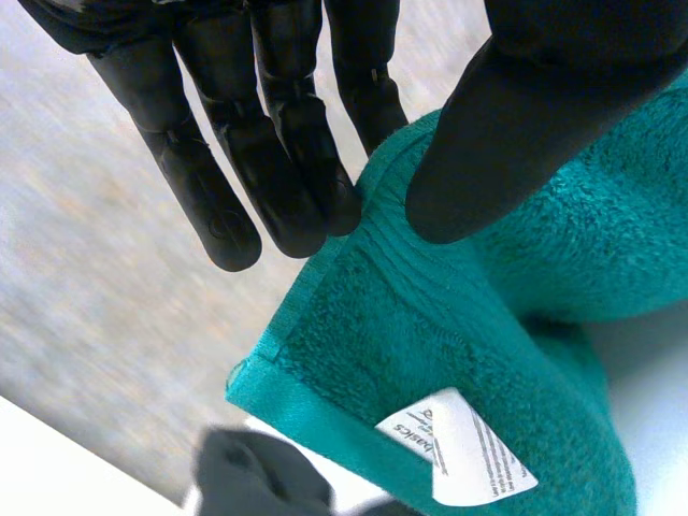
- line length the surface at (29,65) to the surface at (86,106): 8.3 cm
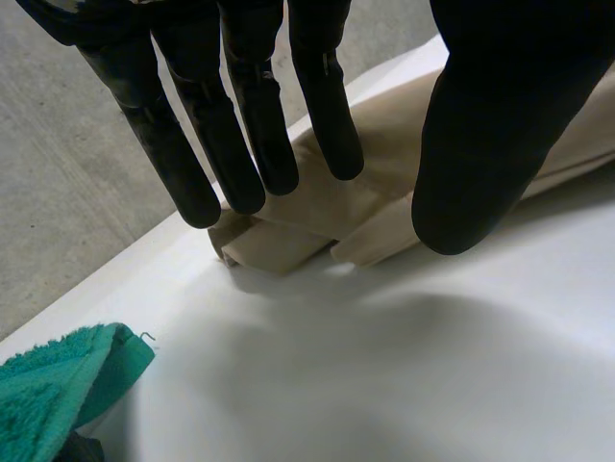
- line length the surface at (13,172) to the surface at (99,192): 9.3 cm
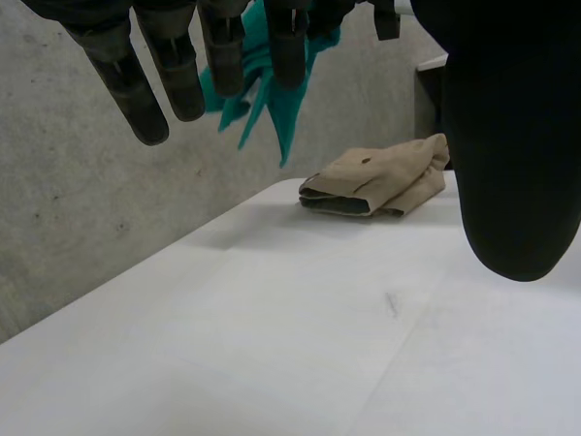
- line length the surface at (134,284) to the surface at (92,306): 6.9 cm
